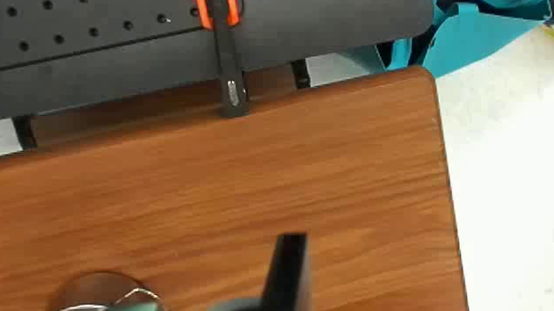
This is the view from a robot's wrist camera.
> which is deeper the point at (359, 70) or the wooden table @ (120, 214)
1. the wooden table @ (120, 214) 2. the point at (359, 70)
2.
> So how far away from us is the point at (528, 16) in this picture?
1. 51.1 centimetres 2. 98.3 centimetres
2.
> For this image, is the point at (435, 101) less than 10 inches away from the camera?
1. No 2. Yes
1.
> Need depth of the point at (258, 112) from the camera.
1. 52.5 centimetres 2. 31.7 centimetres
1.
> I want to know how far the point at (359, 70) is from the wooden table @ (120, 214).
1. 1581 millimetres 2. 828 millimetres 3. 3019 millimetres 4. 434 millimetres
2.
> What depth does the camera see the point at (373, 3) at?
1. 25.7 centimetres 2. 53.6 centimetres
2.
